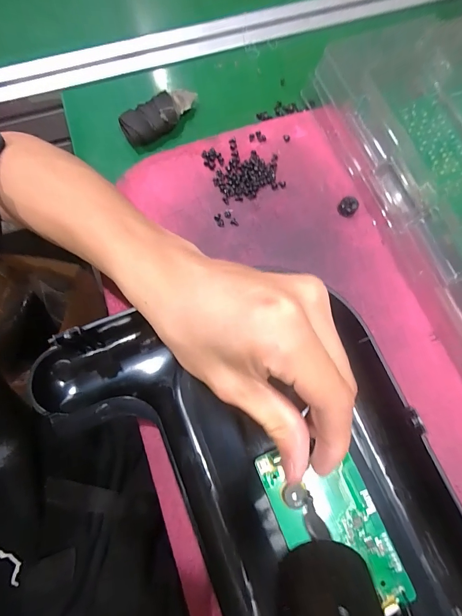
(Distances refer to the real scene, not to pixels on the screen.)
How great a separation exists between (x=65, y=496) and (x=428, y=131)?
19.26 inches

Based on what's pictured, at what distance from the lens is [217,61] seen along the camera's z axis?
33.3 centimetres

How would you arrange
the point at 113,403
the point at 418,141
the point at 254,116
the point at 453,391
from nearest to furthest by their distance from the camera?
the point at 113,403
the point at 453,391
the point at 418,141
the point at 254,116

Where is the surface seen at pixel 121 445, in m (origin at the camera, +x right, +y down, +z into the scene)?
(-0.135, 0.169, 0.423)

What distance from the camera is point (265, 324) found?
12.9 cm

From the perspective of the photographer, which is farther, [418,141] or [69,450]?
[69,450]

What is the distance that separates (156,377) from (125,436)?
238mm

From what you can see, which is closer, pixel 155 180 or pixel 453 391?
pixel 453 391

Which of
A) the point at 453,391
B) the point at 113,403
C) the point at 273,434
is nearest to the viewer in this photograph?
the point at 273,434

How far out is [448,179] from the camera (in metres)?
0.264

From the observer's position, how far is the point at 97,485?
1.285 feet

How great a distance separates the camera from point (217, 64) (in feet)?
1.085

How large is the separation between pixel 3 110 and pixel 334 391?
39.5 centimetres

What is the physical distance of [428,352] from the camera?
0.833ft

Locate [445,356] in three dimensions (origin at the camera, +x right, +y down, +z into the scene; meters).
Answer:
(0.157, 0.035, 0.251)

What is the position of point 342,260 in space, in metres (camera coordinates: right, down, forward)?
(0.088, -0.037, 0.270)

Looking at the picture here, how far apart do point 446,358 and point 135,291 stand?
0.223m

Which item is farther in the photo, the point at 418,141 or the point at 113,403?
the point at 418,141

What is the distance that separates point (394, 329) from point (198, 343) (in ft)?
0.565

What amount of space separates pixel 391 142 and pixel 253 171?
10.7cm

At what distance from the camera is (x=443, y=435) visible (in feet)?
0.783

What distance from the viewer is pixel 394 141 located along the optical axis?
26.5 cm

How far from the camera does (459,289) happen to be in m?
0.244
